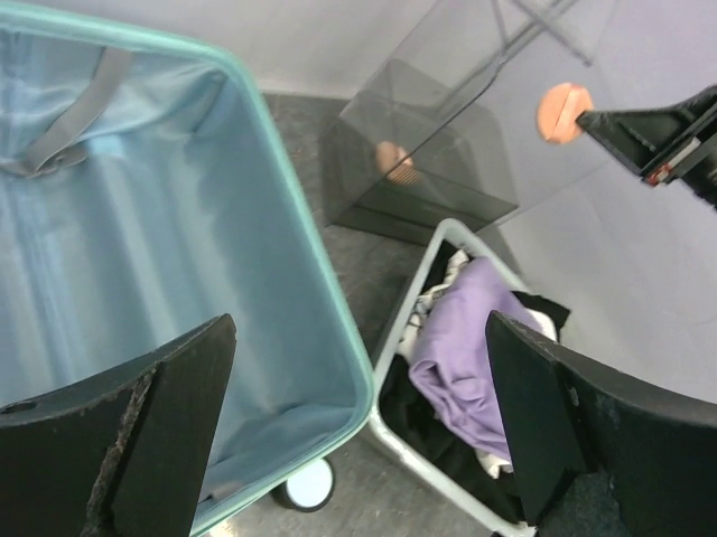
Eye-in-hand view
(1) Which of the wheel @ (307, 491) and the grey strap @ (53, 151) has the smaller distance to the fingertips?
Solution: the wheel
